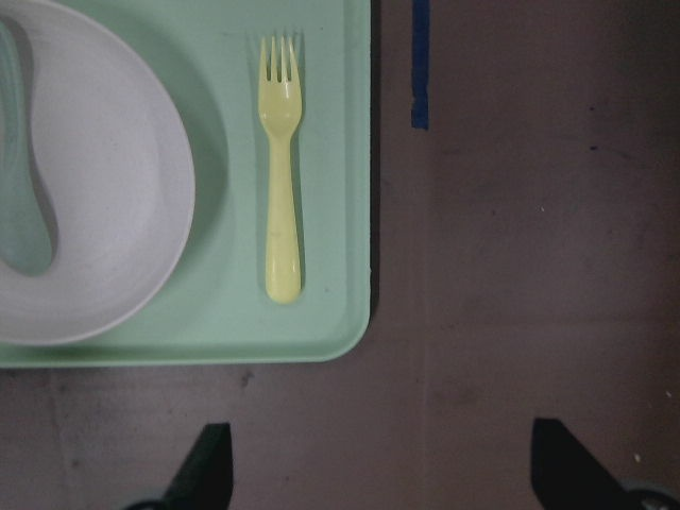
Exercise: find the lateral displacement from the fingertips to the fork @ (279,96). A rough figure will do.
Left: 5 cm
Is the plate @ (112,153) beyond where the jaws end up after a 40 cm advance along their pointing direction? Answer yes or no.
No
In the wrist camera image, what side-to-side and up-down translation aligns the tool tip with the plate @ (112,153)? A rough figure will do.
Left: 15 cm / up: 11 cm
Forward distance along the gripper's axis, fingertips to the fork? A rough figure will do.
Roughly 14 cm
As viewed from the wrist camera, by how much is the fork above or below the gripper's line? A rough figure will do.
Up: 14 cm
